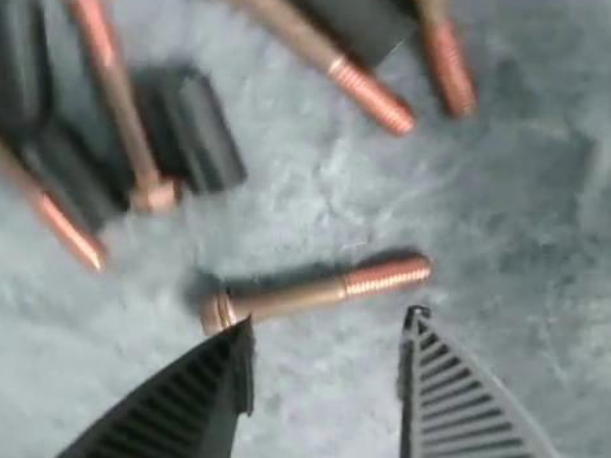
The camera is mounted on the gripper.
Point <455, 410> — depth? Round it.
4in
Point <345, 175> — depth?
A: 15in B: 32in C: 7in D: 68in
C: 7in
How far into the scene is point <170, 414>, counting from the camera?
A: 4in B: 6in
A: 4in
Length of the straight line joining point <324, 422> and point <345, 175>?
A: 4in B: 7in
A: 4in
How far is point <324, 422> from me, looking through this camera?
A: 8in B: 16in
A: 8in
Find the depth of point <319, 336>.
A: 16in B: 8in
B: 8in
